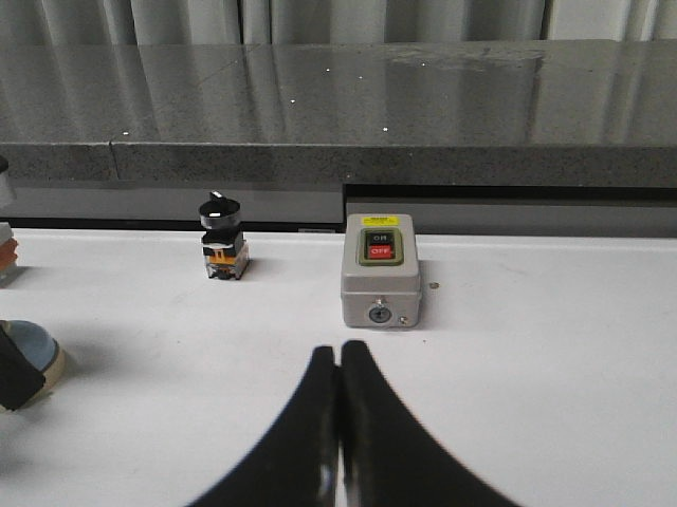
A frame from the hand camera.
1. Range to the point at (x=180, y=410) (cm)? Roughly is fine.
33 centimeters
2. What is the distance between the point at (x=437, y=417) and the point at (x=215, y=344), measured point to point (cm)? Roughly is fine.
17 centimeters
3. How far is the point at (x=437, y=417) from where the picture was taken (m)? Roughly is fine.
0.32 meters
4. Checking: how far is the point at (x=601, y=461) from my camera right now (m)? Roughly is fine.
0.29 meters
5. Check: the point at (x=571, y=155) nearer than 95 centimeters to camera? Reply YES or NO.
YES
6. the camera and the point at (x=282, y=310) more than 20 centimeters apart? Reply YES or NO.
YES
